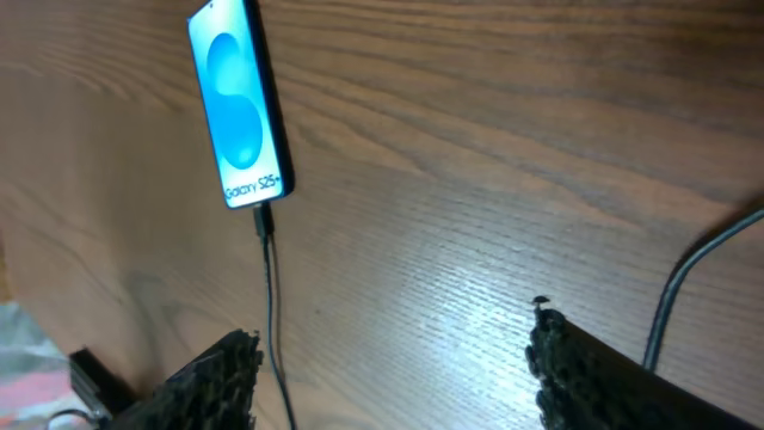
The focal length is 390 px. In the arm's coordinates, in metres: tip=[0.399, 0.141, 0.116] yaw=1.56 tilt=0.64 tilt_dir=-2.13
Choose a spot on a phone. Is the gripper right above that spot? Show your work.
Phone: pixel (247, 135)
Spot straight below the gripper: (510, 259)
Offset right in the picture ≈ -0.189 m
Offset up in the picture ≈ 0.070 m
Picture right, in the arm's axes = (cos(yaw), sin(yaw)) = (cos(1.56), sin(1.56)) = (0.011, 1.000)
Picture up, in the arm's axes = (-sin(yaw), cos(yaw)) = (-1.000, 0.011)
Move = offset right * picture right + offset up * picture up = -0.189 * (0.011, 1.000) + 0.070 * (-1.000, 0.011) = (-0.072, -0.188) m
Goal = tip + move = (0.399, 0.141) + (-0.072, -0.188) = (0.327, -0.047) m
Length of the move = sqrt((-0.072)^2 + (-0.188)^2) = 0.201 m
Lined up (within 0.02 m)? 0.201 >= 0.02, so no
